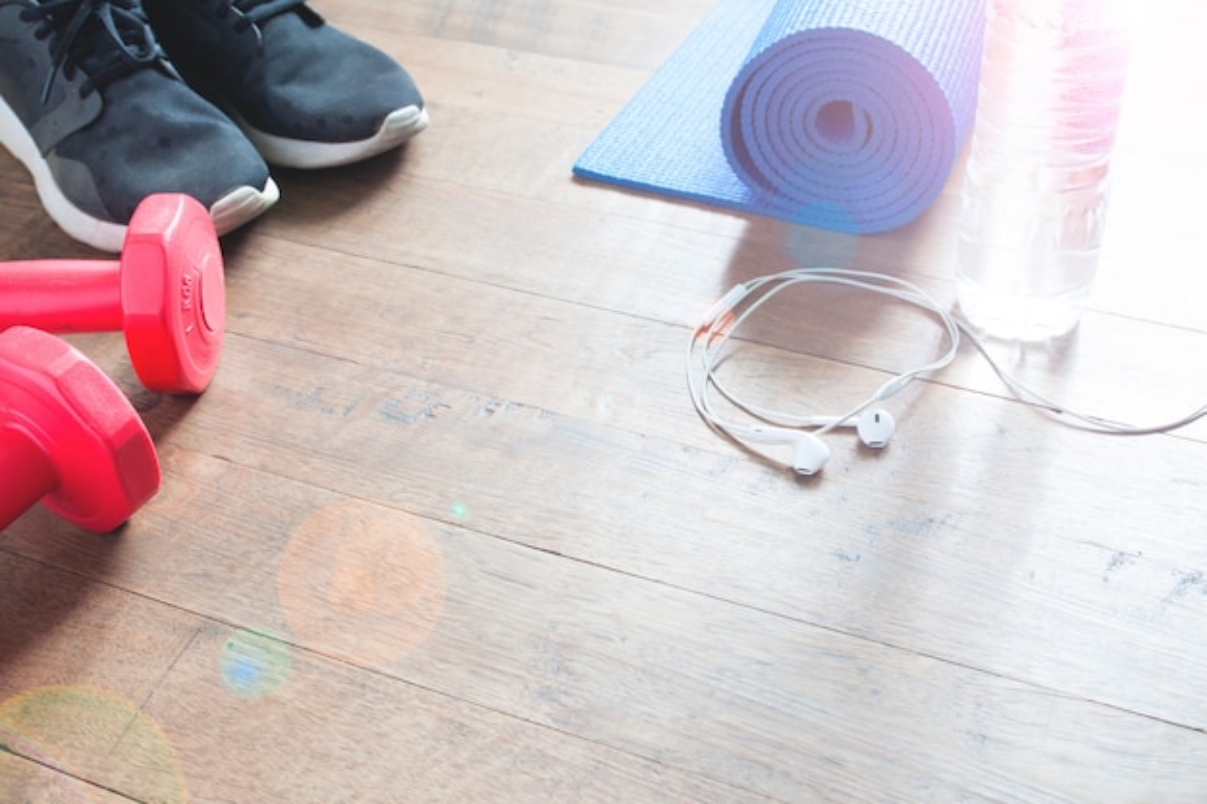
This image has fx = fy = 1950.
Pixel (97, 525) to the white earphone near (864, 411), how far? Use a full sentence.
The white earphone near (864, 411) lies at a distance from pixel (97, 525) of about 31.7 centimetres.
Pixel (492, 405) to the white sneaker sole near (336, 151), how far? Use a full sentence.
The white sneaker sole near (336, 151) lies at a distance from pixel (492, 405) of about 20.0 centimetres.
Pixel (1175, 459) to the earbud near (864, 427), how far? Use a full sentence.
The earbud near (864, 427) lies at a distance from pixel (1175, 459) of about 12.5 centimetres.
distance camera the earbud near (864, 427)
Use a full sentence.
The distance between the camera and the earbud near (864, 427) comes out to 80.4 centimetres.
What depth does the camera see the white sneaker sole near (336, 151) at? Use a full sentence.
The distance between the lens and the white sneaker sole near (336, 151) is 96.5 centimetres.
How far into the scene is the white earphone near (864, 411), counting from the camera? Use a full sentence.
The depth of the white earphone near (864, 411) is 81.7 centimetres.
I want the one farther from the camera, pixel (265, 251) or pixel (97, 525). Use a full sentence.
As for pixel (265, 251) and pixel (97, 525), the farther away is pixel (265, 251).
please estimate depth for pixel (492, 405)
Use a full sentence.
Measured from the camera, pixel (492, 405) is 83.5 centimetres away.
